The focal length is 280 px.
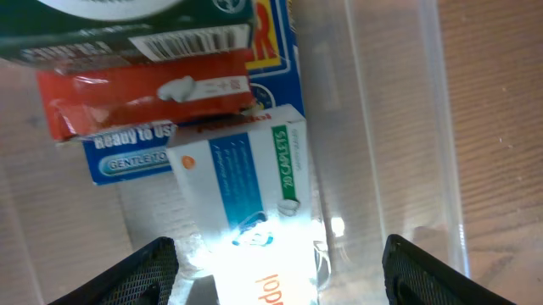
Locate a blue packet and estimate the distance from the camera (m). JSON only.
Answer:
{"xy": [280, 59], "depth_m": 0.131}

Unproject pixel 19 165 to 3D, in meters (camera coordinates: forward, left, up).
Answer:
(0.144, 0.135, -0.007)

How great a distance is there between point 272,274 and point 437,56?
0.549 feet

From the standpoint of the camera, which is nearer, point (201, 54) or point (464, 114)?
point (201, 54)

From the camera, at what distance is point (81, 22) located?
0.06 metres

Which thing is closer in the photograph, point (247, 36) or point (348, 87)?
point (247, 36)

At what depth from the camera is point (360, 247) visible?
0.18 meters

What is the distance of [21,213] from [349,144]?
188 mm

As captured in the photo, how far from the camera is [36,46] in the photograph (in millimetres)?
65

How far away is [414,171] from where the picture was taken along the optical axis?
18.1 cm

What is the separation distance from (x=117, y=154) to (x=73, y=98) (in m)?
0.04

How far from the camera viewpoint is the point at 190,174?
9.6 centimetres

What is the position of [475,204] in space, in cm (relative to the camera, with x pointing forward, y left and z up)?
(19.1, -14.1, -3.6)

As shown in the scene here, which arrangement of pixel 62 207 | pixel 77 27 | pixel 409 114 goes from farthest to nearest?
pixel 409 114 > pixel 62 207 > pixel 77 27

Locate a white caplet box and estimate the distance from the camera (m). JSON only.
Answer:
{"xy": [247, 195], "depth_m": 0.102}

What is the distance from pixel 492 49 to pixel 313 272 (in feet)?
0.62

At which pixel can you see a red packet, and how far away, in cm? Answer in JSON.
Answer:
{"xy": [145, 102], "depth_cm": 9.3}

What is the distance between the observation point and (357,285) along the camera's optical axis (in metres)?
0.18

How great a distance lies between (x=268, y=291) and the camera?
0.406 ft

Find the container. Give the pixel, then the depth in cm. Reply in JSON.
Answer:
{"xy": [399, 127], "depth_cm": 17.7}

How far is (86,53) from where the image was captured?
73mm
